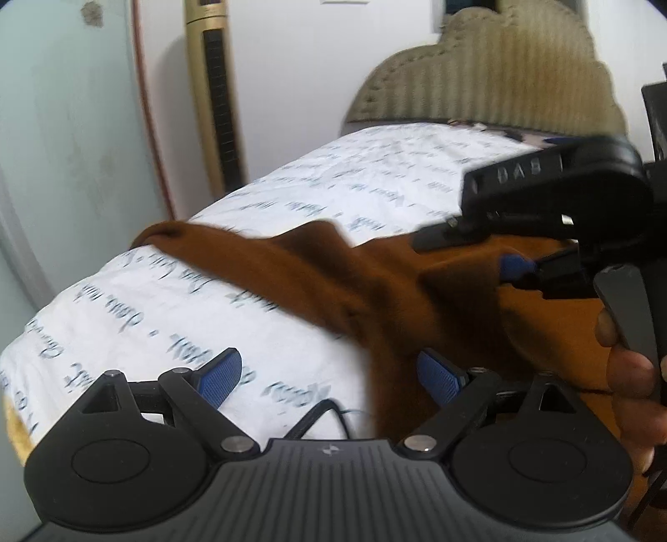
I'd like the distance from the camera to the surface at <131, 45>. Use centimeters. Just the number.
67.8
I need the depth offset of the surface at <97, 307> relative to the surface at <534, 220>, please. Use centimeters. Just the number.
8.9
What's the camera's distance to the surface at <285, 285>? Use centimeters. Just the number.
22.8
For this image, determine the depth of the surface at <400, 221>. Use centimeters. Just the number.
32.2
